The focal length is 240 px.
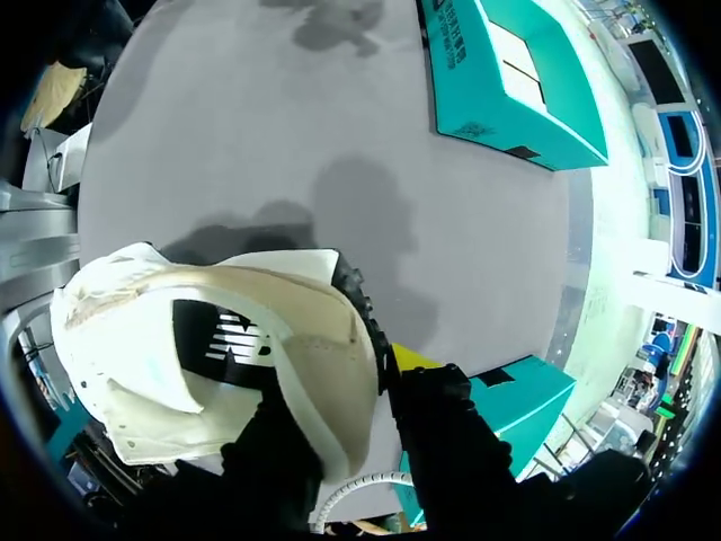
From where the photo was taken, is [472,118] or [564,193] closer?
[472,118]

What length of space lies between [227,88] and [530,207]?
514 millimetres

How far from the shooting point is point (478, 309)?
1.135 ft

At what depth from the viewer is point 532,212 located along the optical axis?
0.347 metres

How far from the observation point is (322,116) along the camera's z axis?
257 millimetres

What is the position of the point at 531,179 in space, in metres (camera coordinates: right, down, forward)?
(0.299, -0.144, 0.339)

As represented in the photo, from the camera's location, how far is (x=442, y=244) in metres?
0.315

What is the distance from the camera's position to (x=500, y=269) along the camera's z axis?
346 millimetres

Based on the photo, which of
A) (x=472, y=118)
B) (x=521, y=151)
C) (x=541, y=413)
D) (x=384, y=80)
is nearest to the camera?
(x=472, y=118)

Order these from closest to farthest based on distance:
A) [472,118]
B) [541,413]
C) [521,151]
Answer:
[472,118]
[521,151]
[541,413]

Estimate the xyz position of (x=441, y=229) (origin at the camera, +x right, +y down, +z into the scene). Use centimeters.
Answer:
(10.2, -4.1, 31.2)

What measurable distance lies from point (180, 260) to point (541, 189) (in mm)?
596

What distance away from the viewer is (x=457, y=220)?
31.5 cm

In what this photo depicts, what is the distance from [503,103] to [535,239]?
0.920 feet

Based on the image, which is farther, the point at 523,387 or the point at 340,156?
the point at 523,387

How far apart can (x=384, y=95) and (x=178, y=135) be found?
28.7cm

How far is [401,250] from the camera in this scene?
30.4 cm

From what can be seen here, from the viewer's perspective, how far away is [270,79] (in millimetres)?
232

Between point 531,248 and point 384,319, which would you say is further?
point 531,248

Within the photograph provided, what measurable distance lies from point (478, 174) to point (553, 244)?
24.0 centimetres

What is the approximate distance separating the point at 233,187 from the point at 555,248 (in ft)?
1.860

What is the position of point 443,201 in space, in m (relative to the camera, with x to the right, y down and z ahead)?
(0.105, -0.079, 0.307)

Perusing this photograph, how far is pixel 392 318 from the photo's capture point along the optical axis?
12.39 inches
